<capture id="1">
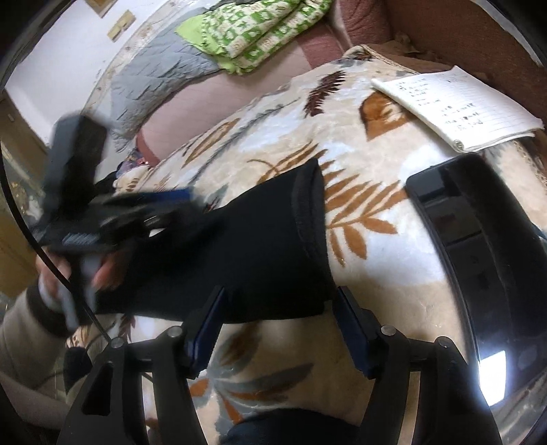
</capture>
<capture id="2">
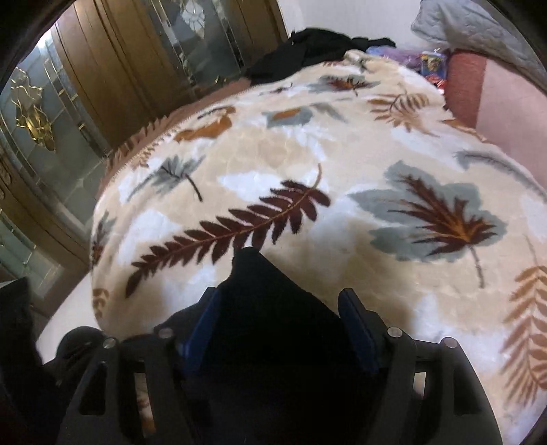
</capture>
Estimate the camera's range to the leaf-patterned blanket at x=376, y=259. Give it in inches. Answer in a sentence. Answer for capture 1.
The photo places the leaf-patterned blanket at x=376, y=259 at a depth of 5 inches.
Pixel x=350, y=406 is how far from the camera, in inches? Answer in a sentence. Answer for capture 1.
Pixel x=350, y=406 lies at roughly 3 inches from the camera.
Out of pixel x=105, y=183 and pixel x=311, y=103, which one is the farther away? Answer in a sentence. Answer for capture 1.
Of pixel x=105, y=183 and pixel x=311, y=103, the one with the larger depth is pixel x=105, y=183.
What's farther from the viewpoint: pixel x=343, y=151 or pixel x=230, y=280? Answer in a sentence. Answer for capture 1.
Of pixel x=343, y=151 and pixel x=230, y=280, the more remote from the camera is pixel x=343, y=151.
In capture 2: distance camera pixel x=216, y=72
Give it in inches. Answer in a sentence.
The camera's distance to pixel x=216, y=72 comes out to 29 inches.
